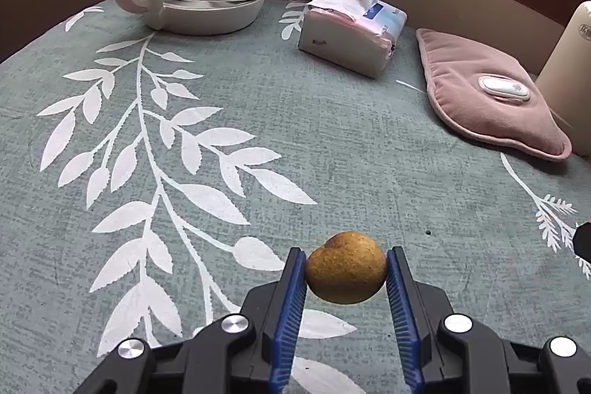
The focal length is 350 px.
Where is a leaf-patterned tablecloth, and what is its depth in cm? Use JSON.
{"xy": [179, 145], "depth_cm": 20.9}
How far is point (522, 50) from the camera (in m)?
0.591
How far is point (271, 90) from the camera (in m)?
0.275
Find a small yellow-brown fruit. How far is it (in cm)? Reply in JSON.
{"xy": [345, 268], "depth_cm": 10.8}
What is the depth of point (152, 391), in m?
0.057
